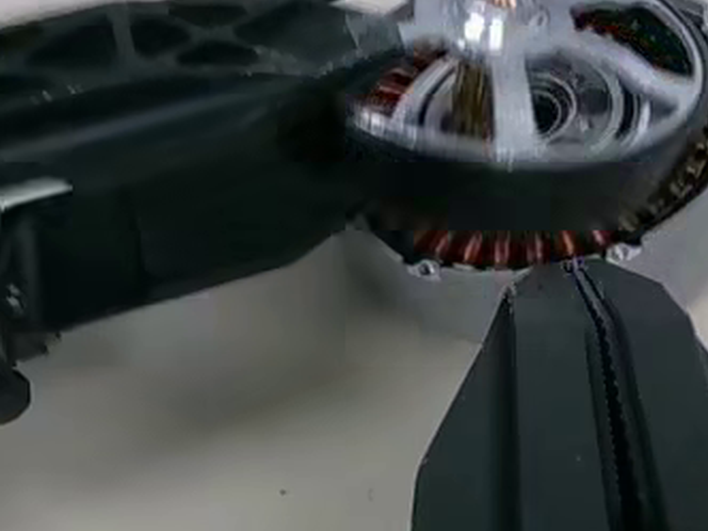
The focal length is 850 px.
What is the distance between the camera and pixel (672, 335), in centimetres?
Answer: ~7.3cm.
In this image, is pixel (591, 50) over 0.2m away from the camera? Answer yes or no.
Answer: No.
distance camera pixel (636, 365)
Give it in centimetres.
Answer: ~6.9cm.
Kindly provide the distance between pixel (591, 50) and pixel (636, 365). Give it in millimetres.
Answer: ~87mm.
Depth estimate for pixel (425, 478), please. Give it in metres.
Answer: ~0.067m.
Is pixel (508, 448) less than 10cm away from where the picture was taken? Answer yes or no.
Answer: Yes.
